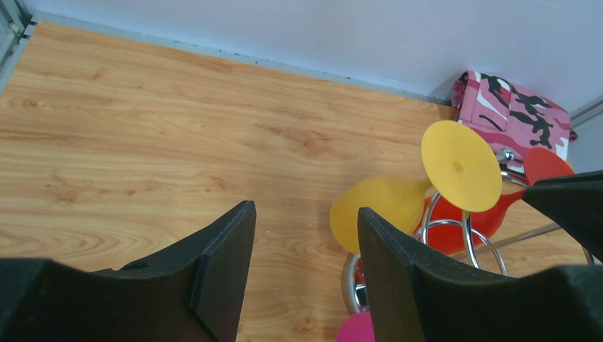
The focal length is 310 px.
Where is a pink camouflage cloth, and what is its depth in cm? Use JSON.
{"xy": [520, 121], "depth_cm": 61.4}
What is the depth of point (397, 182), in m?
0.294
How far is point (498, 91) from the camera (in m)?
0.622
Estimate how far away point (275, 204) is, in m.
0.452
